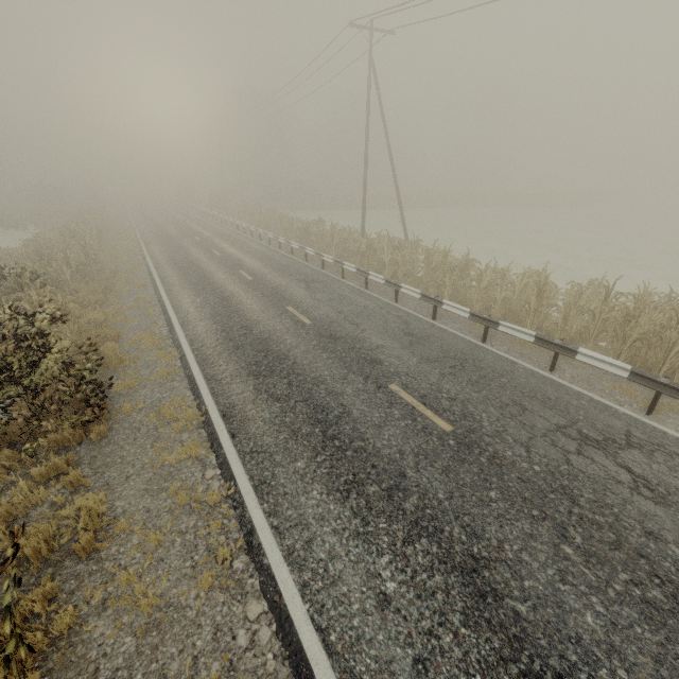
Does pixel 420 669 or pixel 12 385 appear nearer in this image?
pixel 420 669

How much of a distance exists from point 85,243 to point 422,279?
16346 millimetres

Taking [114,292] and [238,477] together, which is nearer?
[238,477]

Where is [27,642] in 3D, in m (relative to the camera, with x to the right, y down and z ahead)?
(-3.27, 3.17, 3.55)

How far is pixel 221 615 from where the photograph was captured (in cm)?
395

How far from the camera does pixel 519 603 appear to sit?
12.5ft

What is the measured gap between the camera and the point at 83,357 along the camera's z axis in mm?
8898

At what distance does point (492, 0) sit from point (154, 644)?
22984 millimetres

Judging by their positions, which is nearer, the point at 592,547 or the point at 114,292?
the point at 592,547

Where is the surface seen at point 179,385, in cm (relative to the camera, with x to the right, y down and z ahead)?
(-384, 111, 816)

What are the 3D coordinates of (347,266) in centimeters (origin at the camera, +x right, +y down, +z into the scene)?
(36, -325, 1518)

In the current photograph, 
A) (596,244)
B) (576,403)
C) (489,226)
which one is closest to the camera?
(576,403)

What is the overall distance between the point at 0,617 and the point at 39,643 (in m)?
0.67

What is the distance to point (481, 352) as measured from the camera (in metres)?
9.19

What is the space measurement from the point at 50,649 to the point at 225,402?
4212 millimetres

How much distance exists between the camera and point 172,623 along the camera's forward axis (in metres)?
3.89

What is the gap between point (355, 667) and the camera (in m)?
3.39

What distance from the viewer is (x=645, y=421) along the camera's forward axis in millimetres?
6668

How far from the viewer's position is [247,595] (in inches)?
162

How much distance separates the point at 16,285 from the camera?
11.5m

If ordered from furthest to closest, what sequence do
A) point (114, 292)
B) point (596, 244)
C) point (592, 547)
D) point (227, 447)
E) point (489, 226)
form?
point (489, 226) > point (596, 244) > point (114, 292) > point (227, 447) > point (592, 547)
